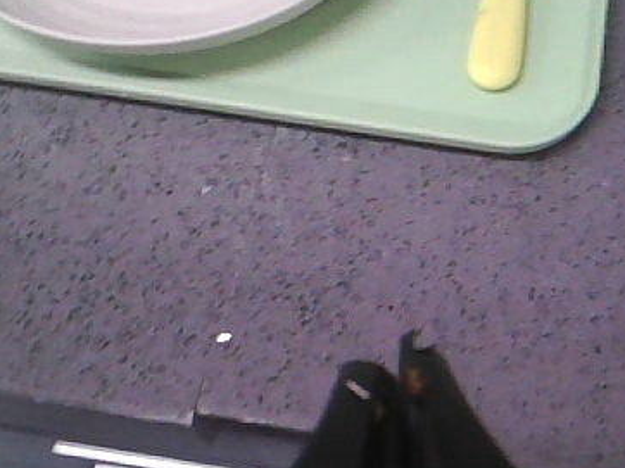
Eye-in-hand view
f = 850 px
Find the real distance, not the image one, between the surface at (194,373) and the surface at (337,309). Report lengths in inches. 2.2 inches.
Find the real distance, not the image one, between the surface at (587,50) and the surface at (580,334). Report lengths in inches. 4.7 inches.
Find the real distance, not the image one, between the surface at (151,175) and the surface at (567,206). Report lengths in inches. 6.5 inches.
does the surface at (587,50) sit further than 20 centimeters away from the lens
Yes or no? Yes.
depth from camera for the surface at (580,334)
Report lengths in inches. 11.8 inches.
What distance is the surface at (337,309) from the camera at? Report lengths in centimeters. 31.4 centimeters.
